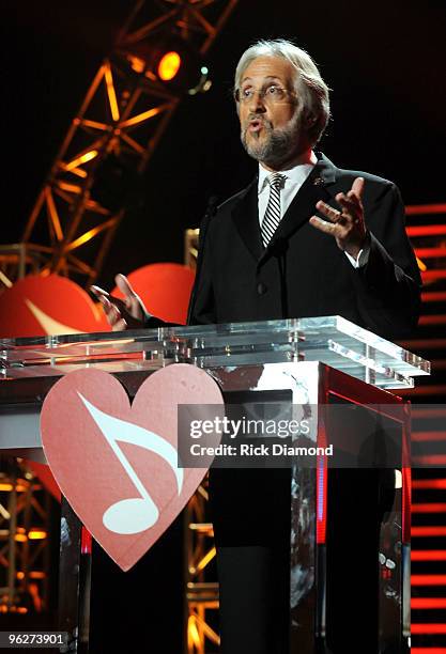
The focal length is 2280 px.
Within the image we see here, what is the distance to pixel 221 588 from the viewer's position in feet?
13.5

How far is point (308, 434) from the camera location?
3.70 m

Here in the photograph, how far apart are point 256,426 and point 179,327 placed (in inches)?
10.5

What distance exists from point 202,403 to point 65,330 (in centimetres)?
652

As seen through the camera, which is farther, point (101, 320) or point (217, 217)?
point (101, 320)

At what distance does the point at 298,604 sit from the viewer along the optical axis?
12.0ft

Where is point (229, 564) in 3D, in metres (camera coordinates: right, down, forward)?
(0.01, 0.43, 4.12)

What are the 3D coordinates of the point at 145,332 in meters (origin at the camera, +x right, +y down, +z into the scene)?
(-0.14, 0.01, 4.03)

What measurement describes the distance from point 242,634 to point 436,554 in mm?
5743

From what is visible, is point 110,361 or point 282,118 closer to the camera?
point 110,361

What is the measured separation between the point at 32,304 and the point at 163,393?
6.53 metres

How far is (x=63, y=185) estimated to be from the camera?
12750 millimetres

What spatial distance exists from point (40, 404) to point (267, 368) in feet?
1.86

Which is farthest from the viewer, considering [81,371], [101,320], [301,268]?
[101,320]

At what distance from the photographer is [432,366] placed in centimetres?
959

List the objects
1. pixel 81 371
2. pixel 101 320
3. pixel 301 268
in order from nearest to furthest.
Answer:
pixel 81 371, pixel 301 268, pixel 101 320

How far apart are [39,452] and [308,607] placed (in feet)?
2.90

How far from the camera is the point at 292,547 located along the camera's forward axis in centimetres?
369

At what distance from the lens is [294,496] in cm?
371

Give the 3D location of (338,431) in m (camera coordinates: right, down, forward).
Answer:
(0.20, 0.18, 3.89)

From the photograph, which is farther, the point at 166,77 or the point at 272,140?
the point at 166,77

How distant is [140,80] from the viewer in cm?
1223

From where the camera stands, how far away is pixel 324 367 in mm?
3770
